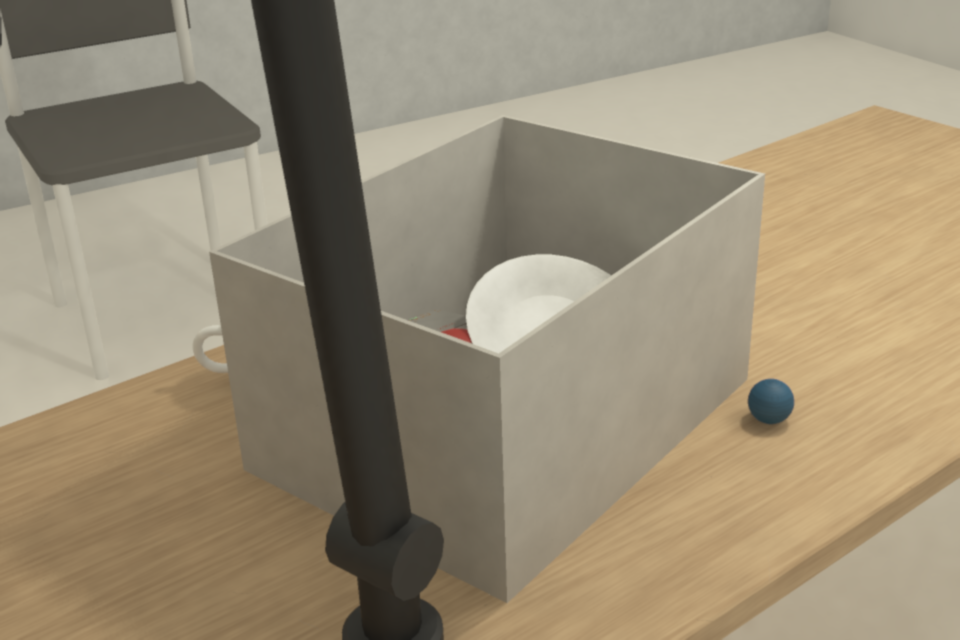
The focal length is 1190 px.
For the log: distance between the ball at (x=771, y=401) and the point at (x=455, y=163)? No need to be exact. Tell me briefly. approx 39 centimetres
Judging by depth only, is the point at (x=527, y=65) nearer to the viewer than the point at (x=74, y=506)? no
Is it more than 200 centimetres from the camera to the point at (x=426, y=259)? no
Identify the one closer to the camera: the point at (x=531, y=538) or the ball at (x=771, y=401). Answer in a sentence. The point at (x=531, y=538) is nearer.
